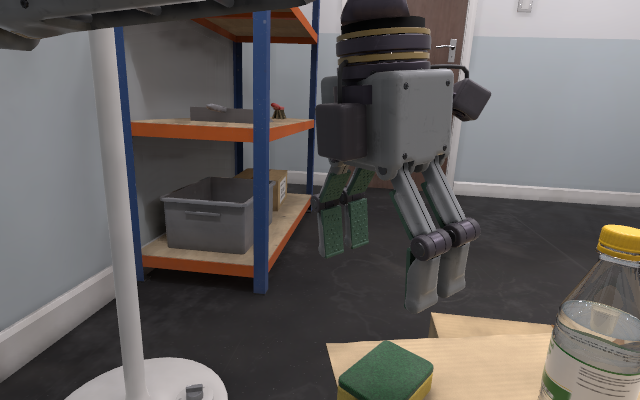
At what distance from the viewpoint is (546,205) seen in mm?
2510

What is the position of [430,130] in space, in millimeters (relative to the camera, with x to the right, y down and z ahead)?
(72, -45, 236)

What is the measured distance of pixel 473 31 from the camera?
96.18 inches

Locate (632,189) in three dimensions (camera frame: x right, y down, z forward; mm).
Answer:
(2202, -74, 2563)

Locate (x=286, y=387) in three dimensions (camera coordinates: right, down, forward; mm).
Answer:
(-72, 404, 784)

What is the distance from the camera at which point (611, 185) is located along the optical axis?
257.5 cm

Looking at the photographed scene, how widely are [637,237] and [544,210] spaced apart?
7.995ft

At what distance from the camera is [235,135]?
3.434 feet

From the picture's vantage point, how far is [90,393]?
2.350 ft

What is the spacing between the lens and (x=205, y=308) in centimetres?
107.2

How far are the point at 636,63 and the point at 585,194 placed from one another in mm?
898

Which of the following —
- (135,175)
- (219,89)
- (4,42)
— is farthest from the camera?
(219,89)

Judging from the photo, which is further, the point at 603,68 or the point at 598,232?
the point at 603,68

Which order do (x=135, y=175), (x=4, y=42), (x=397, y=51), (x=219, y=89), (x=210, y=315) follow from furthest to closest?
(x=219, y=89), (x=135, y=175), (x=210, y=315), (x=4, y=42), (x=397, y=51)

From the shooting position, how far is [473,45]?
2475 millimetres

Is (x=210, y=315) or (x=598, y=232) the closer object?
(x=210, y=315)

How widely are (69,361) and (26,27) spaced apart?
2.757 ft

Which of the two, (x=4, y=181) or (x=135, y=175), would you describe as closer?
(x=4, y=181)

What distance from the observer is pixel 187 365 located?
2.658 ft

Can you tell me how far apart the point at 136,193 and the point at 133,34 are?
49.2cm

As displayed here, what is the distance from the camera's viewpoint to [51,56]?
0.84m

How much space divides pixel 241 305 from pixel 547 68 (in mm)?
2533

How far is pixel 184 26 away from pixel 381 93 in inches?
57.65
